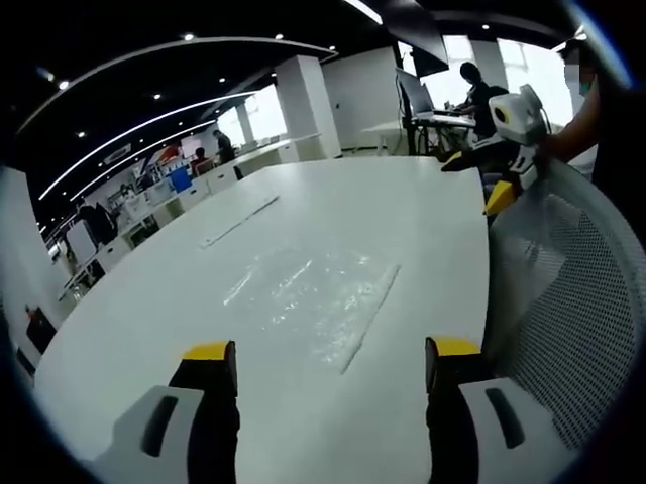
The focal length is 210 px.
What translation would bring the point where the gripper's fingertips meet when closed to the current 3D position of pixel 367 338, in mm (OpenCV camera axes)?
(43, 51, 82)

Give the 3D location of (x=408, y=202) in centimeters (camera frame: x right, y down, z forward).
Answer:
(17.3, -8.8, 44.2)

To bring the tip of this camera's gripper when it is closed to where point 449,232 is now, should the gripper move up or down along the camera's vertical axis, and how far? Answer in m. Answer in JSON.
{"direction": "up", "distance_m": 0.067}

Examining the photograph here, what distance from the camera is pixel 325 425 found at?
0.135 metres

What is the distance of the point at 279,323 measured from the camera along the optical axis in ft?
0.817

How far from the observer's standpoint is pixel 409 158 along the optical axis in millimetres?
758

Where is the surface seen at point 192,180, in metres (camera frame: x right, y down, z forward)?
(-1.589, -0.712, 2.043)

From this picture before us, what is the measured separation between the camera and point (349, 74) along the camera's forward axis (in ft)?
12.382

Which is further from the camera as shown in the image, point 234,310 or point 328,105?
point 328,105

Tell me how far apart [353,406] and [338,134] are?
5433mm

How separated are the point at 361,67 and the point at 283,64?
173.8cm

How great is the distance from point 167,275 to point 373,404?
526mm

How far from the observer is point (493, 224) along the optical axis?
29.8 centimetres

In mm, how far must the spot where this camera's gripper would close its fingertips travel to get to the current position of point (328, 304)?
139

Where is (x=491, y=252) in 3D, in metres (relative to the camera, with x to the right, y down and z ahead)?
(0.259, 0.017, 0.270)

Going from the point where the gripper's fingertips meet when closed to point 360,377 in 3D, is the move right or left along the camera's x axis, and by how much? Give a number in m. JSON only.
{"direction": "right", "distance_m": 0.032}

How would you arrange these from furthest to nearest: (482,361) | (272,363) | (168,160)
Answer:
(168,160), (272,363), (482,361)

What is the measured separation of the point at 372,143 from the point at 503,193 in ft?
16.092

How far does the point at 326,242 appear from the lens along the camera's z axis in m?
0.380

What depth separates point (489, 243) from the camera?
0.941 feet

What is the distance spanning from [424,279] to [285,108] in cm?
494.6

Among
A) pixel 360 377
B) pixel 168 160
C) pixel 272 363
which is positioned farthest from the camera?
pixel 168 160

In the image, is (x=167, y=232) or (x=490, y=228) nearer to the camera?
(x=490, y=228)

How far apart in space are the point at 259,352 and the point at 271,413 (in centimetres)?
7.9

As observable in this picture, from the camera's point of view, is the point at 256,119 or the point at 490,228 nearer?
the point at 490,228

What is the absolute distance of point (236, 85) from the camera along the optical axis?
12.866 feet

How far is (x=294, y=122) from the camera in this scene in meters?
4.098
